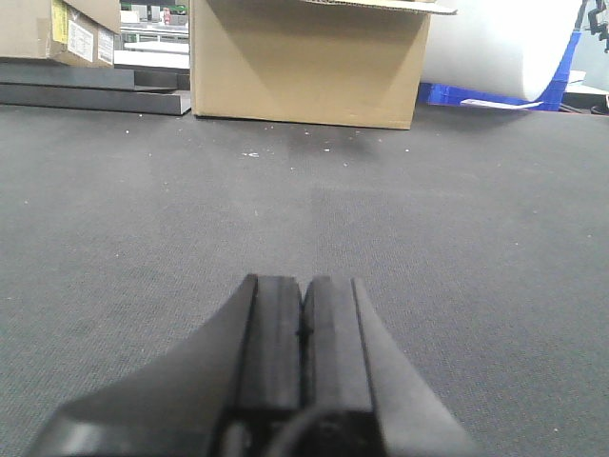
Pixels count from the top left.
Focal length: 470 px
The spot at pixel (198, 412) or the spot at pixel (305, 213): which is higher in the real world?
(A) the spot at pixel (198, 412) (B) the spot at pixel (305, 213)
A
